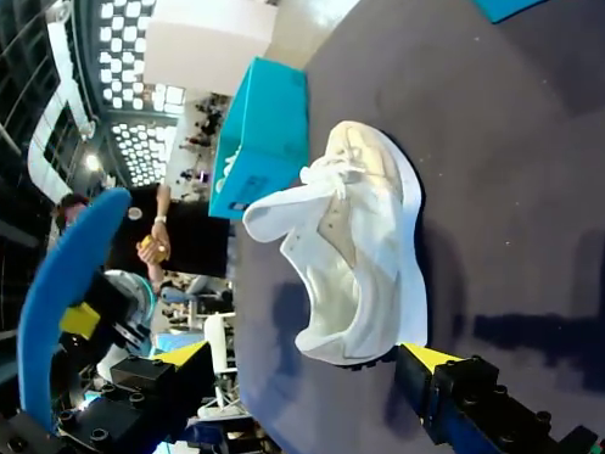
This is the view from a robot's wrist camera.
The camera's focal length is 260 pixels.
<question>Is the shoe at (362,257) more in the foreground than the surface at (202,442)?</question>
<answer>yep</answer>
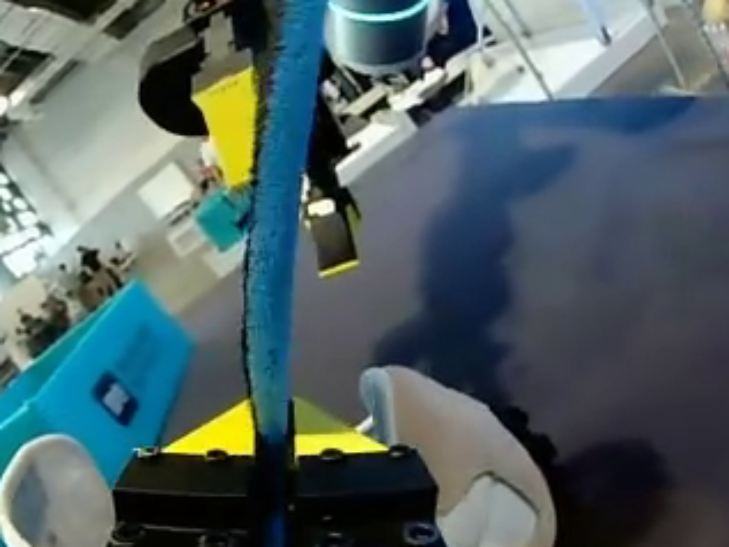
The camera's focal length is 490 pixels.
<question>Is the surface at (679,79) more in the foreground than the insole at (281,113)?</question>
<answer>nope</answer>
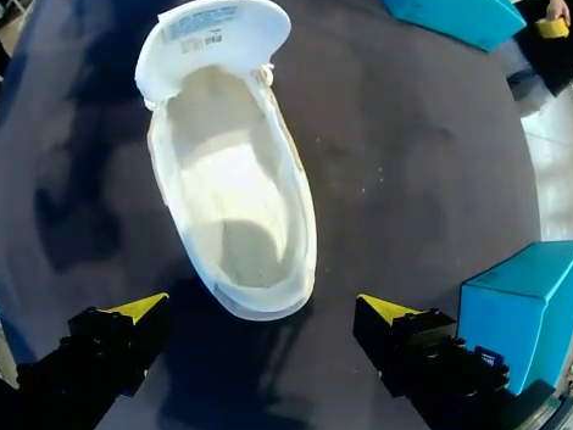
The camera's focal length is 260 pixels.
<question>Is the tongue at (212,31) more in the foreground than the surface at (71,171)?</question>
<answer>yep</answer>
